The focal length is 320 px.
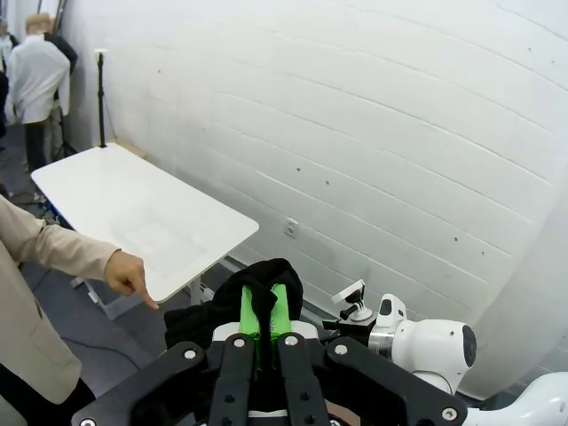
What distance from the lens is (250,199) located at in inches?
78.70

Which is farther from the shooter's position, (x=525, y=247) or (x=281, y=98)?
(x=281, y=98)

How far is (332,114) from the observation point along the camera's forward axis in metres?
1.47

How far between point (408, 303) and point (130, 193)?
157.5 centimetres

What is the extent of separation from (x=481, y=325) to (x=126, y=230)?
1834 millimetres

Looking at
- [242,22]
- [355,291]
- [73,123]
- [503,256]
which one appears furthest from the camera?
[73,123]

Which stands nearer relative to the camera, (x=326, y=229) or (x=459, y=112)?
(x=459, y=112)

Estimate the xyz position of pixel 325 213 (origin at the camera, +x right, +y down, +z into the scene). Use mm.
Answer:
(229, -10, 1743)

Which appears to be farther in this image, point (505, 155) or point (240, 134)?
point (240, 134)

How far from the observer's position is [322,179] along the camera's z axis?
1.66 metres

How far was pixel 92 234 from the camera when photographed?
3.687ft

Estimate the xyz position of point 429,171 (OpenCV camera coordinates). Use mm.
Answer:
(658, -195, 1333)

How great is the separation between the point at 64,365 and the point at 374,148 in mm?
1482

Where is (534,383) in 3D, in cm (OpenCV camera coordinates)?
(38.3, 25.6, 32.8)

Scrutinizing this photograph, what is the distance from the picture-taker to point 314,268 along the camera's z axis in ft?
6.44

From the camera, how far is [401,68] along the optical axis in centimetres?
120.5

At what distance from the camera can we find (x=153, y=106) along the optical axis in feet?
6.98

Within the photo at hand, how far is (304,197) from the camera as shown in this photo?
1.77 meters

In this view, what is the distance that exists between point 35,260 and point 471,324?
1.95 meters

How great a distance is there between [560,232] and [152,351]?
223.9 cm

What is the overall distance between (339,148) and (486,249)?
87.6cm

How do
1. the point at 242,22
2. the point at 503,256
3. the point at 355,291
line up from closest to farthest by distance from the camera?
1. the point at 355,291
2. the point at 503,256
3. the point at 242,22

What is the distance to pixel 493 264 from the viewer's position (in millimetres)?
1316
